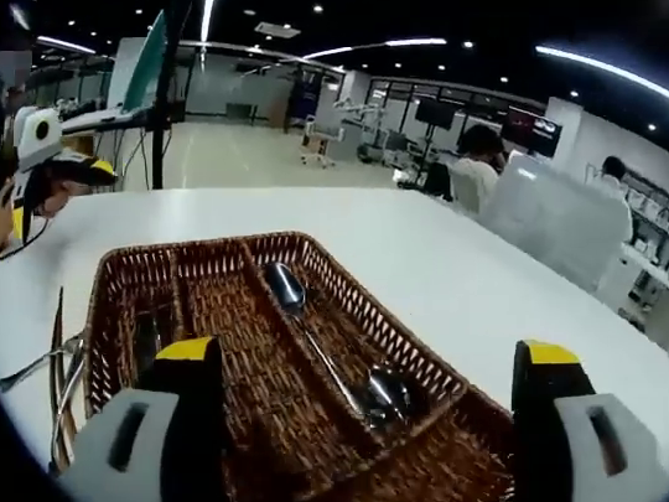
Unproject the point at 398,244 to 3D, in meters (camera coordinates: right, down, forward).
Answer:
(0.116, -0.011, 0.469)

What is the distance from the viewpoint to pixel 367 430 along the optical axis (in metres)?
0.129

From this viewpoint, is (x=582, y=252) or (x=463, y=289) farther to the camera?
(x=582, y=252)

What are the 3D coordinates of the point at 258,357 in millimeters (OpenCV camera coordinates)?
(-66, 92, 206)

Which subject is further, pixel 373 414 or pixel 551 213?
pixel 551 213

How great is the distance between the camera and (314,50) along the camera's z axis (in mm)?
4381

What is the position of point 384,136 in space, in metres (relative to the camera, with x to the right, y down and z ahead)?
(1.010, -2.355, 4.992)

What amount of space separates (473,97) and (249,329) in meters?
5.738

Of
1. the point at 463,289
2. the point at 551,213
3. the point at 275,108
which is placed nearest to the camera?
the point at 463,289

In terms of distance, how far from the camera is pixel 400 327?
20.9cm

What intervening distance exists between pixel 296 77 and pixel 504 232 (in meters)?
5.612

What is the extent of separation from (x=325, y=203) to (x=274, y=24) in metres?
5.261

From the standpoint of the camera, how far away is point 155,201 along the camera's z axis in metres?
0.418

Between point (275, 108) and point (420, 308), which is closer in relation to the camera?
point (420, 308)

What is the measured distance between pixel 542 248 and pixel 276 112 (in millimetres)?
5619

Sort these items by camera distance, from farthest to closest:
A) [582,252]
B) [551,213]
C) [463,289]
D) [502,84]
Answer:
[502,84], [551,213], [582,252], [463,289]

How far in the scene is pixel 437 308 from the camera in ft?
1.076

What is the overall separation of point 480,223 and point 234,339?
0.807 m

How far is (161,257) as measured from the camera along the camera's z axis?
236 mm

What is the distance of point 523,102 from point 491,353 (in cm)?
539.5

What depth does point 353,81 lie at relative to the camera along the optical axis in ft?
15.838

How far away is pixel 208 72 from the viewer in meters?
4.008

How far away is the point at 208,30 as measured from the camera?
344.7cm
